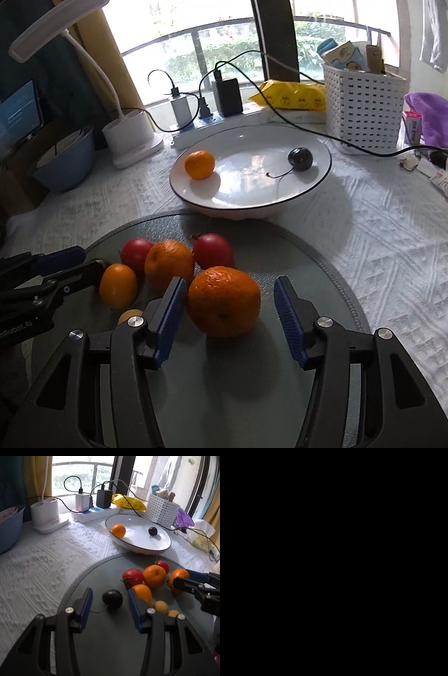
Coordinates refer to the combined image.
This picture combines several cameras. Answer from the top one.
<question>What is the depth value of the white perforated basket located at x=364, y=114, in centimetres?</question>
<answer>19.1 cm</answer>
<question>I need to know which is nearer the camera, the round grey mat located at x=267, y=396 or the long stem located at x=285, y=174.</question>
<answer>the round grey mat</answer>
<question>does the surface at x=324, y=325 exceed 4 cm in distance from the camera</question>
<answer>yes</answer>
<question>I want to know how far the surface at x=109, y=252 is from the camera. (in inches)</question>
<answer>8.1 in</answer>
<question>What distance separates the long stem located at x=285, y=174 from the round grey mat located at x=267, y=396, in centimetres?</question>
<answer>20.8 cm</answer>
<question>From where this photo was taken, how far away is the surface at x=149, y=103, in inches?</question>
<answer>67.2 in</answer>
